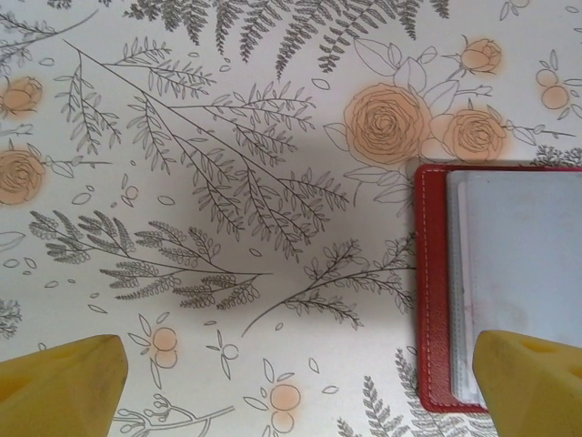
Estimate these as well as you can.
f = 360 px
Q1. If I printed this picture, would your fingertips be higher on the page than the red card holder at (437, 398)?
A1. yes

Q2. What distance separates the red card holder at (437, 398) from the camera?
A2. 5.7 in

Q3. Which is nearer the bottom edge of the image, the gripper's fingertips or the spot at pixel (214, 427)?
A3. the spot at pixel (214, 427)

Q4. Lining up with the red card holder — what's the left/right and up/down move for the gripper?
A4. right by 2.3 in and down by 2.3 in

